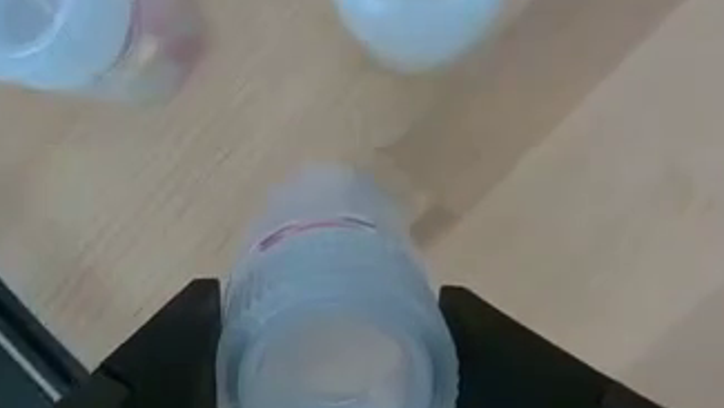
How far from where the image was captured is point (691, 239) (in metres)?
0.319

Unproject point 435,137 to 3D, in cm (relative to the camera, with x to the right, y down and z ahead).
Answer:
(3.1, -2.9, 32.2)

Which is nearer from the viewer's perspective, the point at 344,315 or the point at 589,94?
the point at 344,315

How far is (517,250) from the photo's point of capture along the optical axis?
324mm

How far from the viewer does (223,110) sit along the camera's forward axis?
0.592 ft

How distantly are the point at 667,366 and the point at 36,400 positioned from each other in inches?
11.11

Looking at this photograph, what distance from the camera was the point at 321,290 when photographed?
0.089m

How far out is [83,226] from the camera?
18.5 centimetres

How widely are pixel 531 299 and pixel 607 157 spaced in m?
0.069

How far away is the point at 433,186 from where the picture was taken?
1.063ft

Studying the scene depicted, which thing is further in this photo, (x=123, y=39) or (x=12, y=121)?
(x=12, y=121)

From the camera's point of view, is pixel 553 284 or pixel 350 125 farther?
pixel 553 284

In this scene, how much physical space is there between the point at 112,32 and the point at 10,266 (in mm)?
93

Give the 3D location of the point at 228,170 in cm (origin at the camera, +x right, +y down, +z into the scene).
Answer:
(-3.4, -0.9, 18.1)

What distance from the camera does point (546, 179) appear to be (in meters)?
0.321

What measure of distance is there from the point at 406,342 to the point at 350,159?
0.093 metres

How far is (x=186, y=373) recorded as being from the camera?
0.074 meters

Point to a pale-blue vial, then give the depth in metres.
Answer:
(333,357), 0.089 metres
